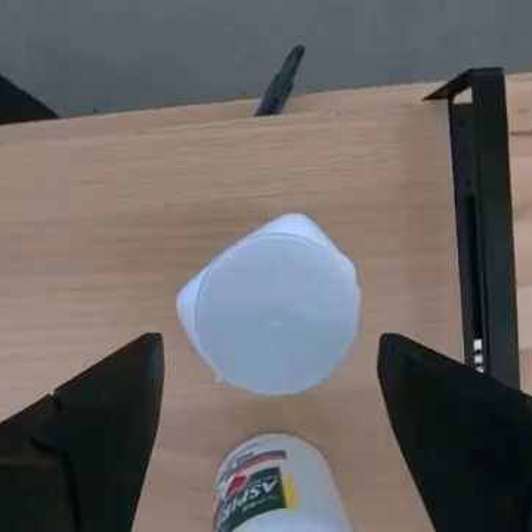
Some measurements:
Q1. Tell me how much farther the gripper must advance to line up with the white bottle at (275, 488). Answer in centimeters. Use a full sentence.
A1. The along-axis distance from the fingertips to the white bottle at (275, 488) works out to 2.9 centimeters.

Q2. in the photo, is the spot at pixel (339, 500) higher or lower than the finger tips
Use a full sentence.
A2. In the photo, the spot at pixel (339, 500) appears lower than the finger tips.

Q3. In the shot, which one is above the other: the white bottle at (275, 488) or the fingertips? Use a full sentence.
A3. The fingertips appear above the white bottle at (275, 488) in the shot.

